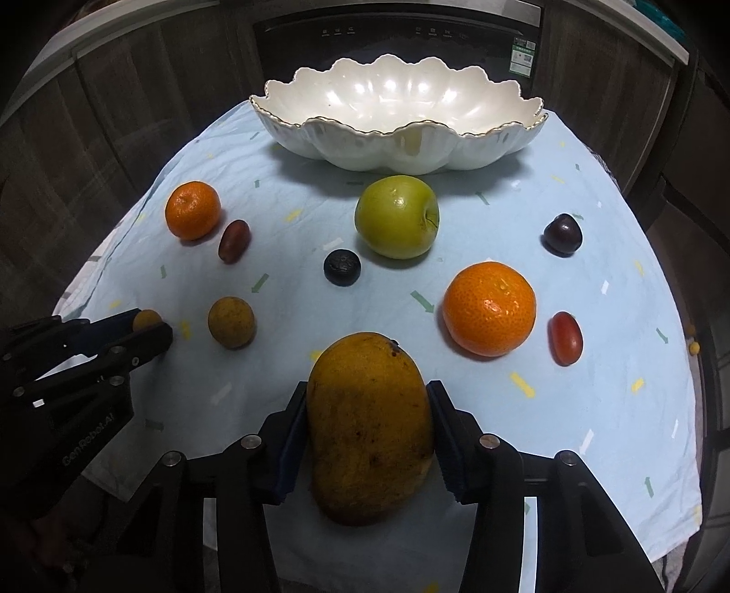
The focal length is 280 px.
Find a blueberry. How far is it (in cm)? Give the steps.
Location: (341, 264)
Opposite edges: (323, 267), (361, 267)
Size in the image = 361 - 323 = 38 px
True size ≈ 2.1 cm
Depth = focal length × true size / size in the image = 280 × 2.1 / 38 = 15.5 cm
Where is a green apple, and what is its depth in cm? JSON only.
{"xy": [396, 213], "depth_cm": 13.3}
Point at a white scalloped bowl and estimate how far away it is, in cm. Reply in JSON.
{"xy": [315, 124], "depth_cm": 13.8}
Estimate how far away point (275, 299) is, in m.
0.154
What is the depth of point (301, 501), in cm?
9.9
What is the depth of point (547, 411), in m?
0.112
